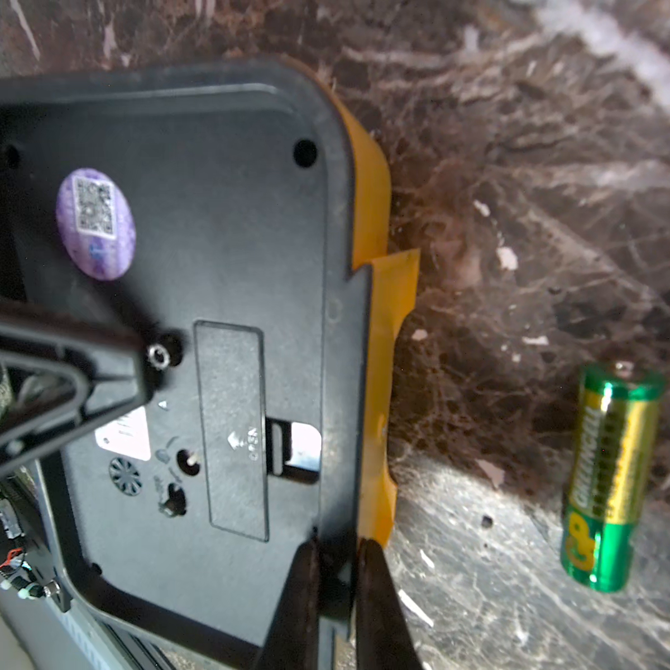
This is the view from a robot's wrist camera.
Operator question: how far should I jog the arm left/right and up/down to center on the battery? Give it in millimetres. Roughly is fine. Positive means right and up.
[+58, +29]
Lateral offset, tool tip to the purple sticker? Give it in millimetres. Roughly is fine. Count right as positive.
-64
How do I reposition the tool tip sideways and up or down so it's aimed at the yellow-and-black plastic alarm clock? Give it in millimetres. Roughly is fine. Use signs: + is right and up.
[-40, +69]
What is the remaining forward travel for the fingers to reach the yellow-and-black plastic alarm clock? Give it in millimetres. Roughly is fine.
32
